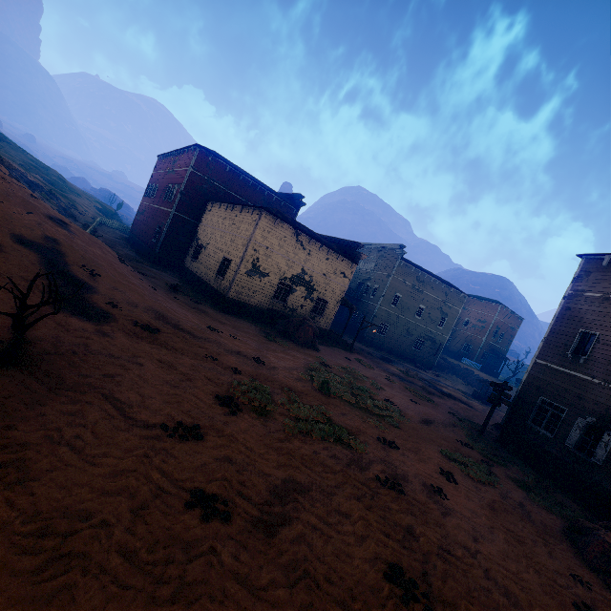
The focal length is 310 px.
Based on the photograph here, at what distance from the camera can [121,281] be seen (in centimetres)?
1353

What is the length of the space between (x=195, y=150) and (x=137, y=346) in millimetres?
23602

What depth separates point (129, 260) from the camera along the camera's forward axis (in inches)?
950

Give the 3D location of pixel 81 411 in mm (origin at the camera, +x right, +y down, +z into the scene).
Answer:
(-4056, 1929, 5535)

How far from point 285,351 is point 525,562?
12080mm

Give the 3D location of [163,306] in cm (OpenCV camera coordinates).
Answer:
(-637, 6, 1372)

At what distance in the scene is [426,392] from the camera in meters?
22.9

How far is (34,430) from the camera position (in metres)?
4.72

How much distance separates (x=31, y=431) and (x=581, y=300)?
70.1ft

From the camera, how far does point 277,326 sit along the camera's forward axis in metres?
21.5

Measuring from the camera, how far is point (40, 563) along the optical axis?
3.15 m

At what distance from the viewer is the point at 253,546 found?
4.36 meters

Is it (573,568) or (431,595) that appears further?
(573,568)

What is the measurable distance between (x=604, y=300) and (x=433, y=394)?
12.2 meters

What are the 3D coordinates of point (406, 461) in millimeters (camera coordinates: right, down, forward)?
(3068, 4754, 9305)

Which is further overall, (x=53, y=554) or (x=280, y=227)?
(x=280, y=227)

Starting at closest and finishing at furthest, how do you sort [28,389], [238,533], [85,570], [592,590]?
[85,570] → [238,533] → [28,389] → [592,590]

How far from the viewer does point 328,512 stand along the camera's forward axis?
5754mm

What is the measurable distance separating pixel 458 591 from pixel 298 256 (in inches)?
758

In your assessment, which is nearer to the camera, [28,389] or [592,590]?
[28,389]

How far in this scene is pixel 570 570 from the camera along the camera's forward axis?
23.9 feet

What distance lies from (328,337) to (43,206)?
2045 centimetres

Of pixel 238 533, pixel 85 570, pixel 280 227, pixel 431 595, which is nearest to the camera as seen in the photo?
pixel 85 570
